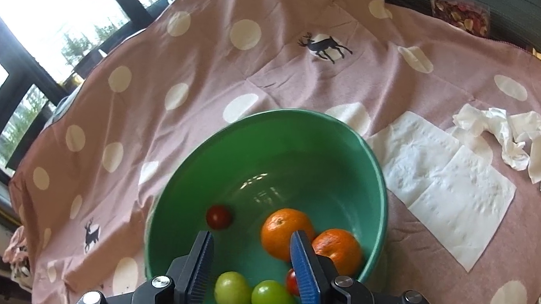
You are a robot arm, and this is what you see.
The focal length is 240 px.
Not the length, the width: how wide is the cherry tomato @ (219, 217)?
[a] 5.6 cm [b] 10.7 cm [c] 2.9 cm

c

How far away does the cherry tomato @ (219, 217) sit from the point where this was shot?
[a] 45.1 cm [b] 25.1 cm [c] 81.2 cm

b

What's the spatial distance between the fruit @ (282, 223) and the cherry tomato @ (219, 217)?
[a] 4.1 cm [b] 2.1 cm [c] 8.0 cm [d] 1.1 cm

c

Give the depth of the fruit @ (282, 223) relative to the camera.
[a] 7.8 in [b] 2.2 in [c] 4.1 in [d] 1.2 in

a

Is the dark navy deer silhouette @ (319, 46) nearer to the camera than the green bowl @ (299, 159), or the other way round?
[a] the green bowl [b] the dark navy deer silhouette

a

